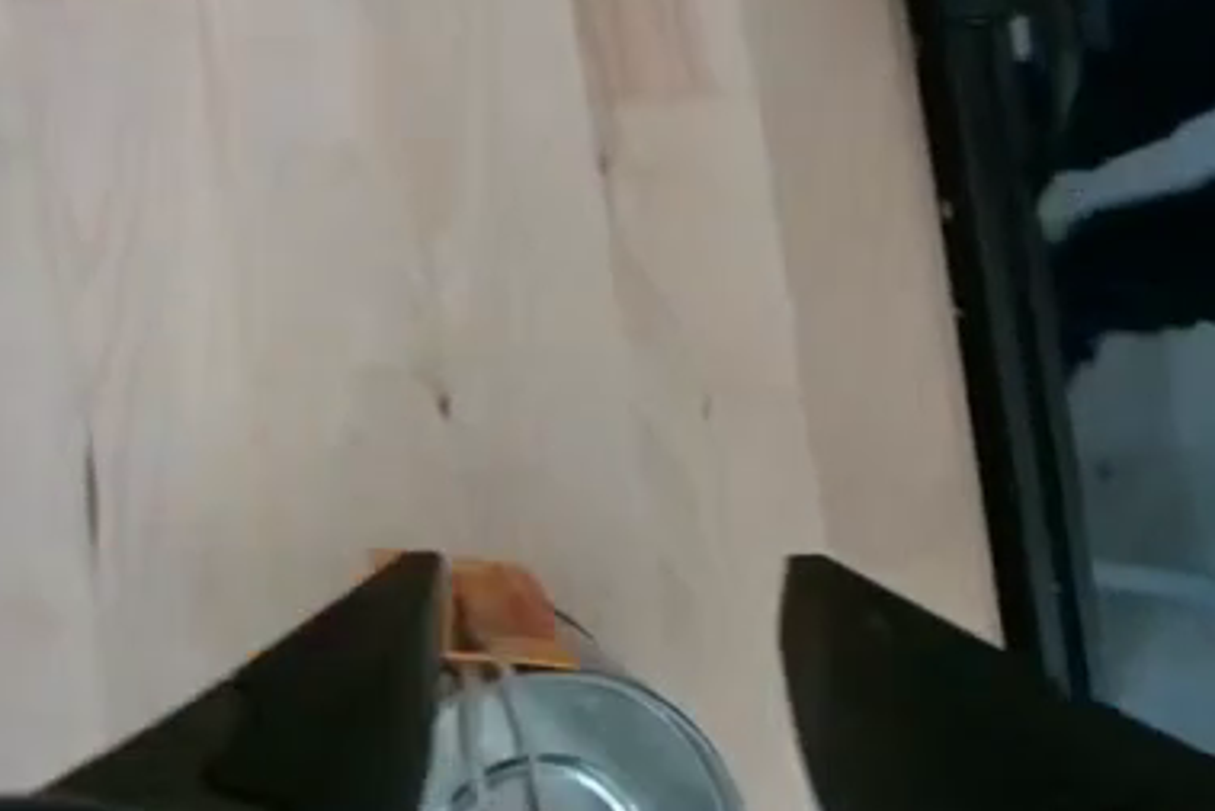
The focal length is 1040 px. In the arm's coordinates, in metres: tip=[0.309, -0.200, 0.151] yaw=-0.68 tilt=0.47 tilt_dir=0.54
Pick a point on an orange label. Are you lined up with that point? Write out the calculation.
Orange label: at (501, 610)
Spot straight below the gripper: (448, 545)
Offset right in the picture ≈ 0.003 m
Offset up in the picture ≈ -0.010 m
Picture right, in the arm's axes = (cos(yaw), sin(yaw)) = (cos(-0.68), sin(-0.68)) = (0.778, -0.629)
Picture up, in the arm's axes = (-sin(yaw), cos(yaw)) = (0.629, 0.778)
Move = offset right × picture right + offset up × picture up = 0.003 × (0.778, -0.629) + (-0.010) × (0.629, 0.778) = (-0.004, -0.010) m
Goal = tip + move = (0.309, -0.200) + (-0.004, -0.010) = (0.305, -0.210) m
Distance to move = √((-0.004)² + (-0.010)²) = 0.011 m
Lined up (within 0.02 m)? 0.011 < 0.02, so yes
